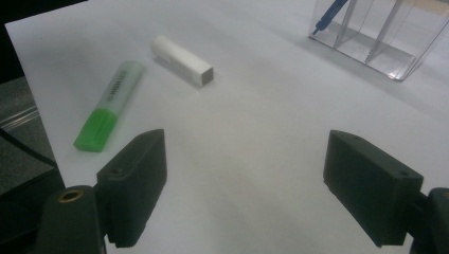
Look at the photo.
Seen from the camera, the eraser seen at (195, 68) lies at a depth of 9.7 in.
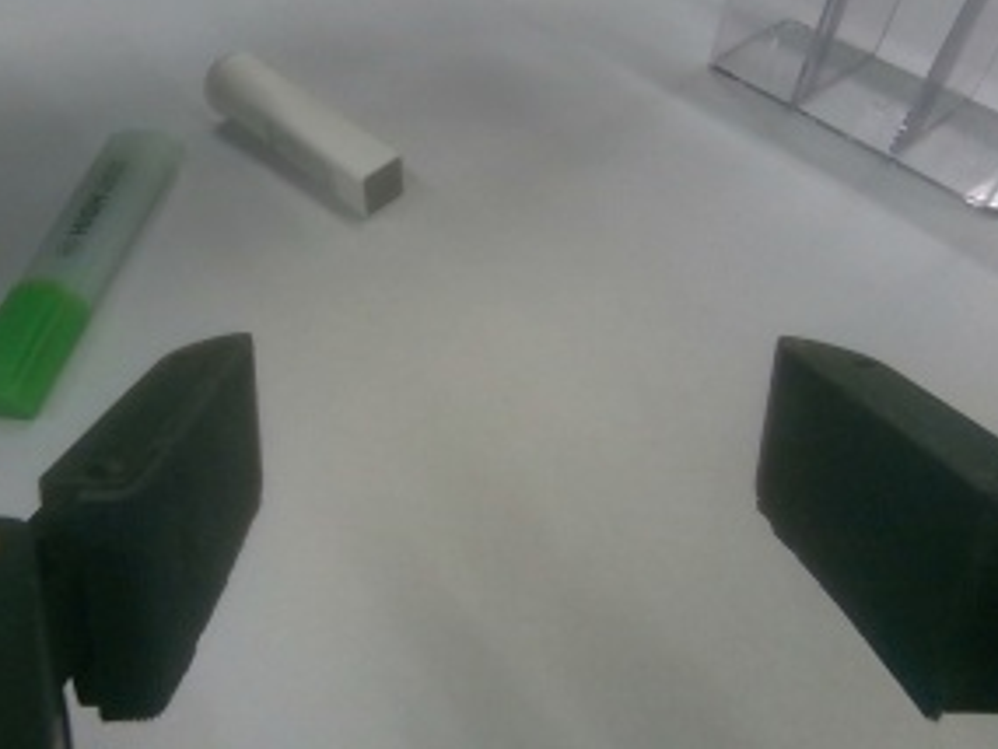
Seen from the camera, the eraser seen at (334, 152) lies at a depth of 10.1 in.
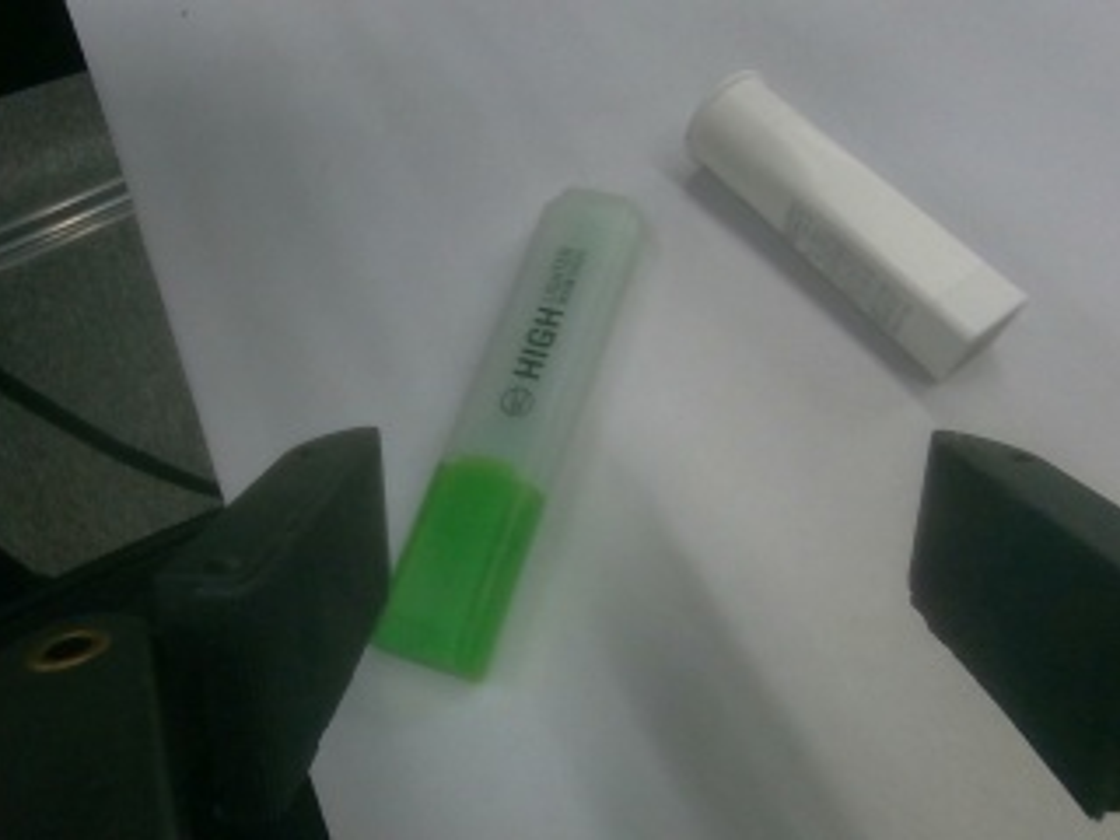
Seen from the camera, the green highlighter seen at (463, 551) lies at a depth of 5.9 in.
